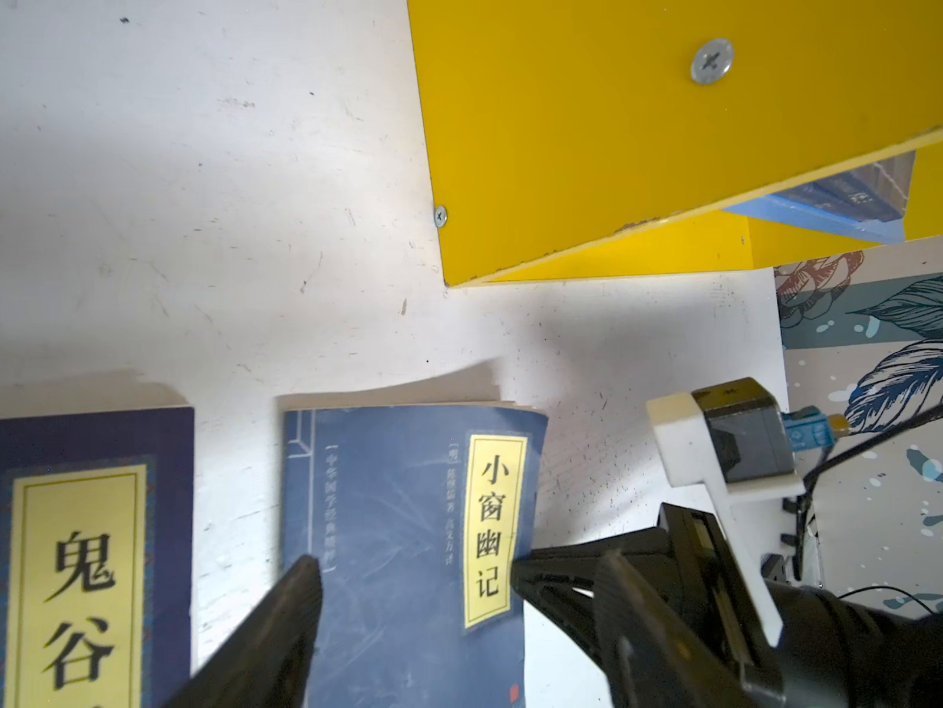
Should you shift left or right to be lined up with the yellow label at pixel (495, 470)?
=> To grasp the yellow label at pixel (495, 470), the jaws have to slide right.
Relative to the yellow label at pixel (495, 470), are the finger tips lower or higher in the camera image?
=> In the camera image, the finger tips appear lower than the yellow label at pixel (495, 470).
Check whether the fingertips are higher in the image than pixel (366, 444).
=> No.
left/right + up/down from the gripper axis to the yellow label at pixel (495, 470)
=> The sideways and vertical offset from the gripper's axis to the yellow label at pixel (495, 470) is 22 mm right and 59 mm down.
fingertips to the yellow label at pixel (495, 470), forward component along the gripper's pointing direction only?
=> The approach depth from the fingertips to the yellow label at pixel (495, 470) is about 96 mm.
